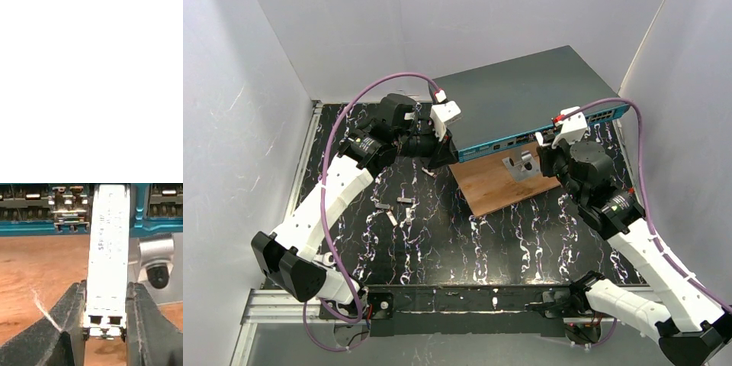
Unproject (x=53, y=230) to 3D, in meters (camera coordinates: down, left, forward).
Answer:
(-0.019, 0.015, 0.173)

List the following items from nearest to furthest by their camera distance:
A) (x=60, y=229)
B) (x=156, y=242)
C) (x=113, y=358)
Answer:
(x=60, y=229) → (x=156, y=242) → (x=113, y=358)

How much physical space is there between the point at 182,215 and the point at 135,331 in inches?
3.46

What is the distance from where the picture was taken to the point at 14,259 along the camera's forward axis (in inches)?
18.38

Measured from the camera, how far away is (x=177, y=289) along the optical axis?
44.7 centimetres

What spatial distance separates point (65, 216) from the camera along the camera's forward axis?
15.4 centimetres

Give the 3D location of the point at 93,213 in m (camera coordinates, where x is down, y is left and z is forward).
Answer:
(-0.021, -0.001, 0.141)

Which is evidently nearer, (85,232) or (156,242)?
(85,232)

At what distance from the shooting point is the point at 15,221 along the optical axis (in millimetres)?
169

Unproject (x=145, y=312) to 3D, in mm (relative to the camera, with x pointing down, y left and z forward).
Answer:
(10, -15, 109)

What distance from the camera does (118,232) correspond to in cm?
13.8

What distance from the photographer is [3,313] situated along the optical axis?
0.445 m

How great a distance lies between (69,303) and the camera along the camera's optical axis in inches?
4.70

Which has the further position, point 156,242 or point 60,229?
point 156,242

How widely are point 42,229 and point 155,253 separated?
239 mm

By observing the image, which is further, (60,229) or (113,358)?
(113,358)

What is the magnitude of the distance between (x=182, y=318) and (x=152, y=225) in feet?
0.930

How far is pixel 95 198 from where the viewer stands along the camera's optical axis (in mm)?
143

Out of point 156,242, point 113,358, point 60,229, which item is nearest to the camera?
point 60,229

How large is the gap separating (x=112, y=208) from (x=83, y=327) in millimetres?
44

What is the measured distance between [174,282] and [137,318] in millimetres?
355

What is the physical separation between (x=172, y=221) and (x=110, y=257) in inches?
2.02

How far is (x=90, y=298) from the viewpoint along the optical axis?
13.0 centimetres
